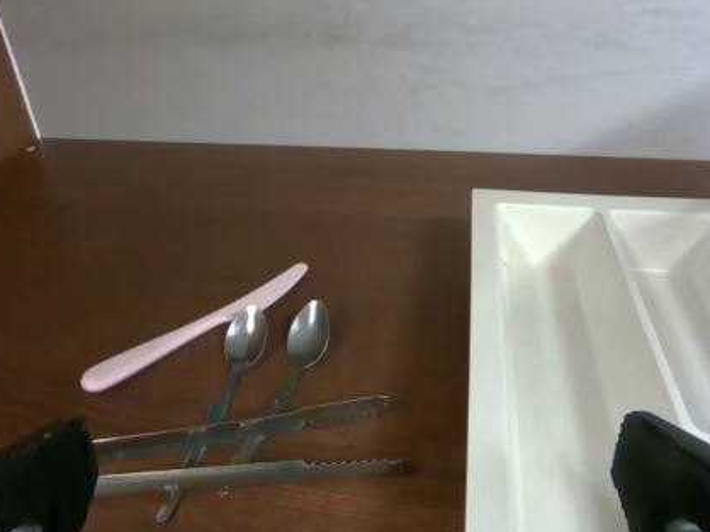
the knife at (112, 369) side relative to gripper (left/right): Left
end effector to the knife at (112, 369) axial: 20.6 cm
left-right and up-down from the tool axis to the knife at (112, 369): Left 15.5 cm, then down 14.8 cm
